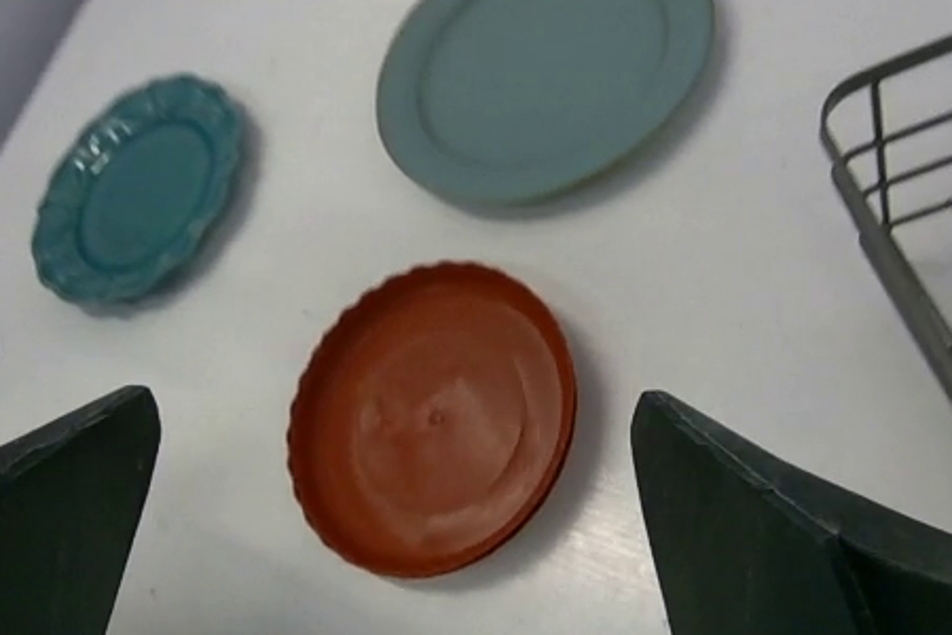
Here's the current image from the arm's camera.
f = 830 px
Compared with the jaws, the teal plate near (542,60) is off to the right.
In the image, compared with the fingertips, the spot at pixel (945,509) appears lower.
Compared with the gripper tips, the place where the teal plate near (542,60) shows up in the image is higher.
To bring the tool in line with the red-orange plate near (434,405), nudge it right.
